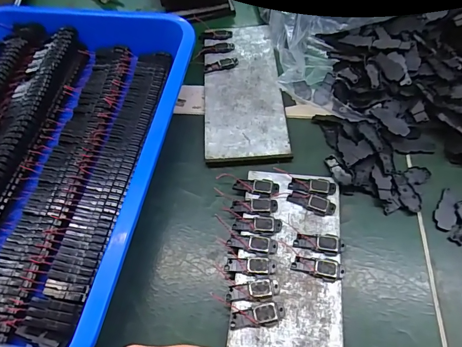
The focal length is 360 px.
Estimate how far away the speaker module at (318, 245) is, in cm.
28.8
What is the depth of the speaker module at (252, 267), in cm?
27.9
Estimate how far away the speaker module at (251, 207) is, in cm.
30.6
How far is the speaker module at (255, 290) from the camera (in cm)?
26.9
